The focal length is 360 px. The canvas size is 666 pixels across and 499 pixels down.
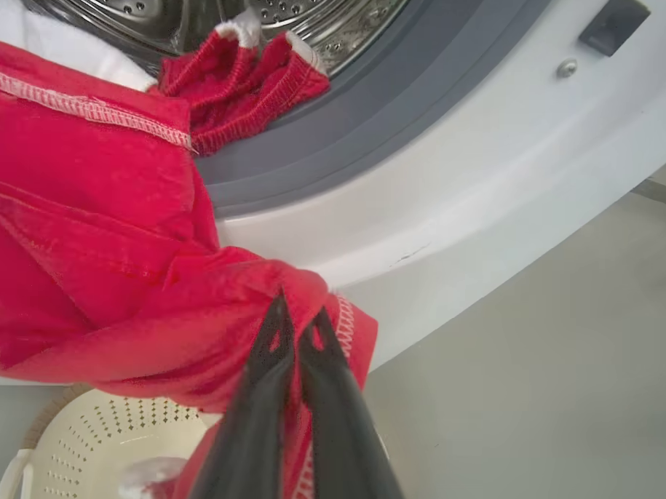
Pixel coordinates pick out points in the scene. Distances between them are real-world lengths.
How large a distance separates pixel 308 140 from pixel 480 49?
97 millimetres

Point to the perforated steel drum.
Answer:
(135, 6)

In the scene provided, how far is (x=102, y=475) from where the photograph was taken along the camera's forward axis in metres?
0.336

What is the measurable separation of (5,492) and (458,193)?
0.369 m

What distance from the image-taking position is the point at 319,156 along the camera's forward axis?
0.198m

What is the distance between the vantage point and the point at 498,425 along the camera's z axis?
58.5 cm

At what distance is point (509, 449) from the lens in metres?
0.567

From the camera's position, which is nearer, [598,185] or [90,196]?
[90,196]

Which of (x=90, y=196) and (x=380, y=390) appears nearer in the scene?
(x=90, y=196)

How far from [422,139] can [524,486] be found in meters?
0.589

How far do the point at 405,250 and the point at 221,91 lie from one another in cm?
15.8

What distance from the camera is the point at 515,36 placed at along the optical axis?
0.484 feet

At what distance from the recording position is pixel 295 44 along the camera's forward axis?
0.205 metres

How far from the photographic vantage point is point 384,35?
0.616 feet

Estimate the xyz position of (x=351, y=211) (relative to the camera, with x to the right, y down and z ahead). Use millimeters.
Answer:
(11, -24, 226)

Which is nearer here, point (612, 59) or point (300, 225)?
point (612, 59)

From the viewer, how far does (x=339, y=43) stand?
215mm

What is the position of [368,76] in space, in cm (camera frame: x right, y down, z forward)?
(1.9, -9.3, 19.1)
